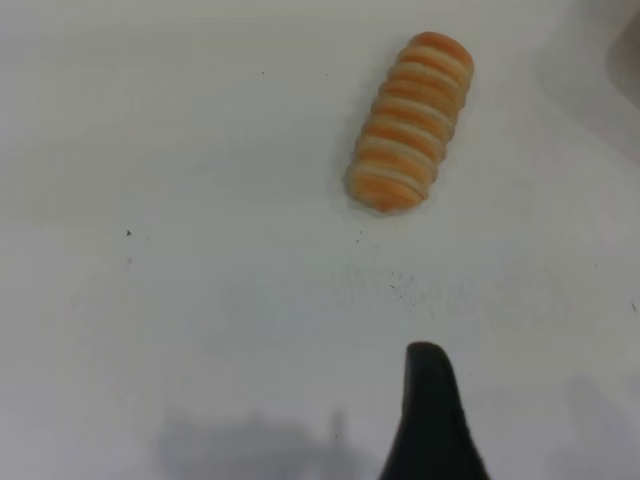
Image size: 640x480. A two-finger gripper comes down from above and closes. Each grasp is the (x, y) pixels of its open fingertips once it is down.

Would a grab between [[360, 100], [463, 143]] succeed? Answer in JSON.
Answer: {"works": true}

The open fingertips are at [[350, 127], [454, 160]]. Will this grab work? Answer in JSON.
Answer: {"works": true}

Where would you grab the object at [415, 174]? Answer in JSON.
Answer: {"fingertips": [[357, 105], [461, 148]]}

